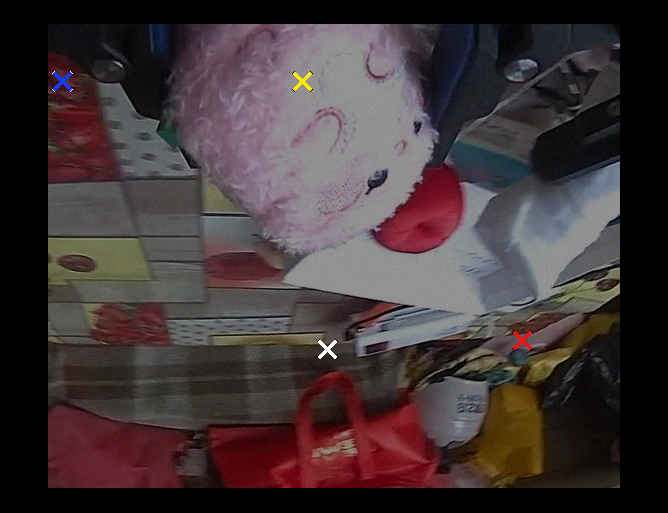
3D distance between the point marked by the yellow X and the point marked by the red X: 0.944 metres.
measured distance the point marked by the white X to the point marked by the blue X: 0.673 metres.
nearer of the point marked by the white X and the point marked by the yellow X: The point marked by the yellow X.
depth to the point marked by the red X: 0.904 metres.
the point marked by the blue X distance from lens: 0.195 metres.
